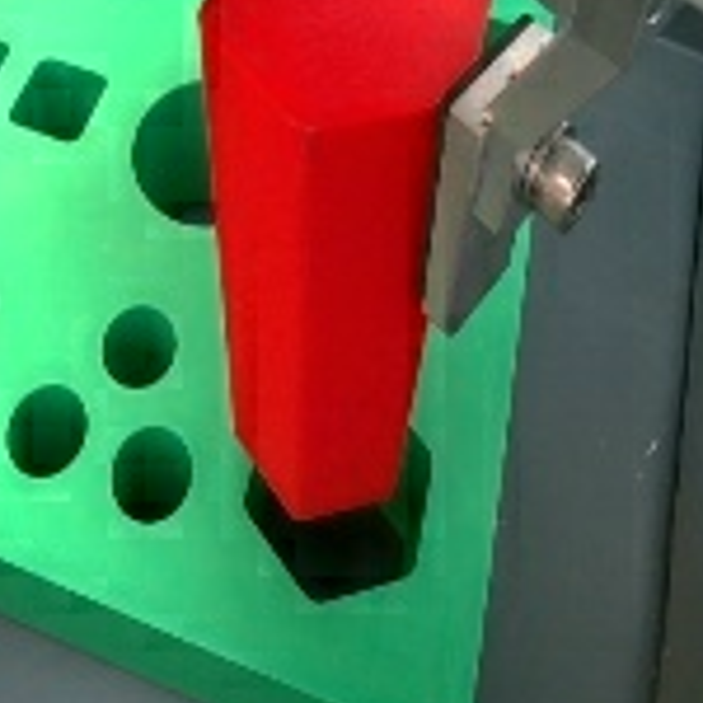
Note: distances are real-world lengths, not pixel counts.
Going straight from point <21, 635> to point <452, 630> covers 5 inches.
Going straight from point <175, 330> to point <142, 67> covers 3 inches.
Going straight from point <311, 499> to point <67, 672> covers 4 inches.
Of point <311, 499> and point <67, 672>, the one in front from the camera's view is point <311, 499>.
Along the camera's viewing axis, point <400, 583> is 8 inches out.
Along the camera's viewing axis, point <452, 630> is 8 inches out.
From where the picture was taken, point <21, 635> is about 9 inches away.
